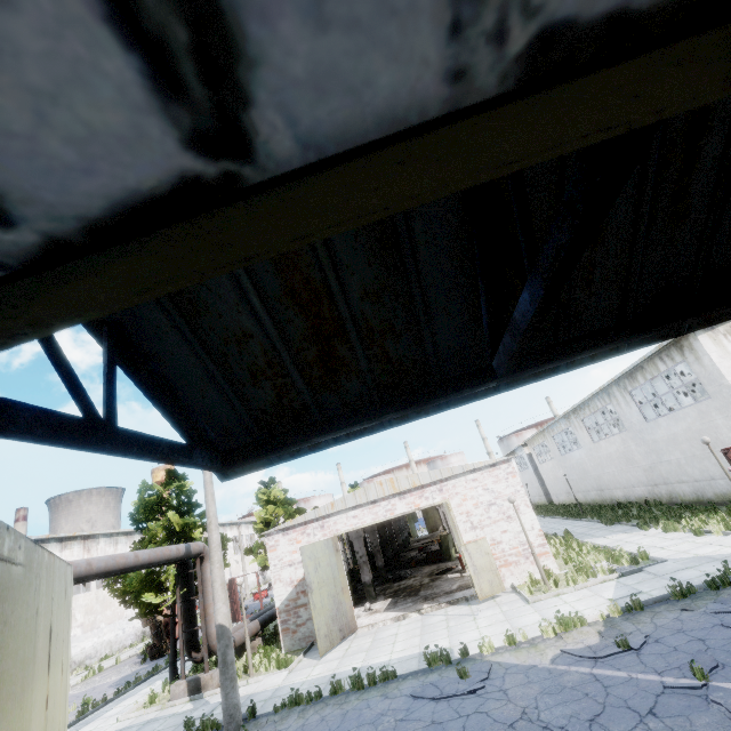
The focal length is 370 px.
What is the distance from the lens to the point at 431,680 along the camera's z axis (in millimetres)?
9484

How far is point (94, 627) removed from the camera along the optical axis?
30141mm

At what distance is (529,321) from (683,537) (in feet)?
66.6

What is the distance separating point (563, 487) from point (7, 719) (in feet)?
150

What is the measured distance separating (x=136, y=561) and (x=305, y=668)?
7168 mm

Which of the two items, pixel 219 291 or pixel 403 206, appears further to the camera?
pixel 219 291

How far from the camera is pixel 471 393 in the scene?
192 cm

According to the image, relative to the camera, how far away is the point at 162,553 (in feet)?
44.8

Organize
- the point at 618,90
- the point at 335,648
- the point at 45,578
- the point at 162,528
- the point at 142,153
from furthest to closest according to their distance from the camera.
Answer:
the point at 162,528
the point at 335,648
the point at 45,578
the point at 618,90
the point at 142,153

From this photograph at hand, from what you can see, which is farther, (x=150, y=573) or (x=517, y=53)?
(x=150, y=573)

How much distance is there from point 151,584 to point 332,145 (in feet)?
65.2

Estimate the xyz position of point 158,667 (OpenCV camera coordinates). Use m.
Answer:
(-11.38, 16.58, 20.06)

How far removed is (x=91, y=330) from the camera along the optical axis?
1.43 m

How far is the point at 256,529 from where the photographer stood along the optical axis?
31.2 m

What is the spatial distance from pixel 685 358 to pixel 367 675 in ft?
64.1

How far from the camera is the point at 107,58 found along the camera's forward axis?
253 millimetres

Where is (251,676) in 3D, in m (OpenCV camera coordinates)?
(-4.44, 12.17, 14.29)

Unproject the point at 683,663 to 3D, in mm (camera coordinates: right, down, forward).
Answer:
(6133, 5737, 7047)

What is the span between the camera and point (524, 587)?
1390 cm

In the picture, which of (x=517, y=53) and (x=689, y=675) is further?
(x=689, y=675)

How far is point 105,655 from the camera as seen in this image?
3005 cm

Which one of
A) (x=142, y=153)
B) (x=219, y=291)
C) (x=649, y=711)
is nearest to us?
(x=142, y=153)

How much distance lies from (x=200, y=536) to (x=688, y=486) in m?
26.3
